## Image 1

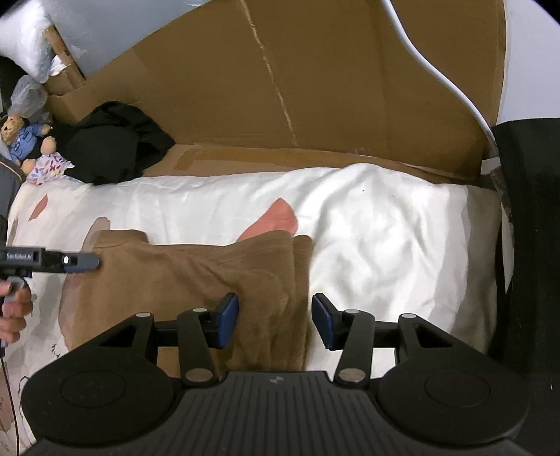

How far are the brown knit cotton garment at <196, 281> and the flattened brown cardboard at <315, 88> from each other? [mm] 228 mm
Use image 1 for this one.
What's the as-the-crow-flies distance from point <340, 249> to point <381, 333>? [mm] 125 mm
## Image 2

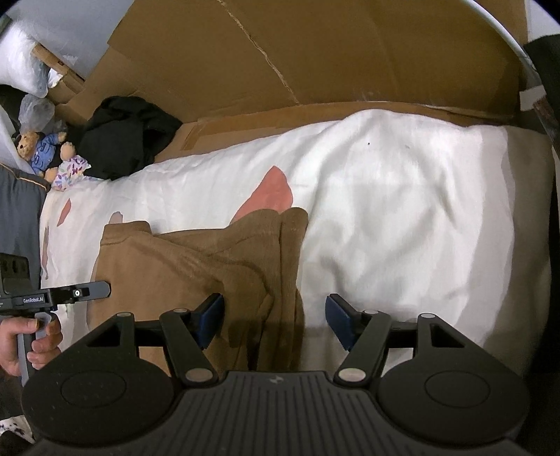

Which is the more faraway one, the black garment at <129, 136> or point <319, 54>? The black garment at <129, 136>
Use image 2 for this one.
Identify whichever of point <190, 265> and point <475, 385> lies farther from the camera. Point <190, 265>
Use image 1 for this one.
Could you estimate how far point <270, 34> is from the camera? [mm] 203 mm
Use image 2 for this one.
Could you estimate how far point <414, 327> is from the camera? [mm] 80 mm
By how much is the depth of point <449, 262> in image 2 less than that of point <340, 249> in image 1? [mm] 90 mm
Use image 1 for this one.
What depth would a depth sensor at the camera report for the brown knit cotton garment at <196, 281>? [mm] 210 mm
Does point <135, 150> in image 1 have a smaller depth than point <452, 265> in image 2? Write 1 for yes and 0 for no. 0
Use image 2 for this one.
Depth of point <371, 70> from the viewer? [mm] 183 mm
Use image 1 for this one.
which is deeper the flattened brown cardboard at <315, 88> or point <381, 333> The flattened brown cardboard at <315, 88>
